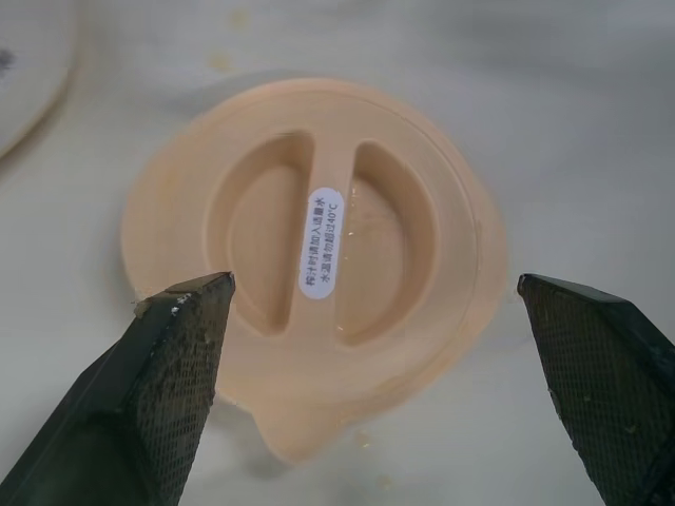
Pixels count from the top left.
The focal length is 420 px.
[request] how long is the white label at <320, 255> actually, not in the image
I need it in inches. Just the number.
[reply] 1.6
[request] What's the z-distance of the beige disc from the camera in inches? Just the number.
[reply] 6.7
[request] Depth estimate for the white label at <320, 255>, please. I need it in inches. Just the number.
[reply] 5.6
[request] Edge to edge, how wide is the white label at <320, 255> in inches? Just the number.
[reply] 0.5
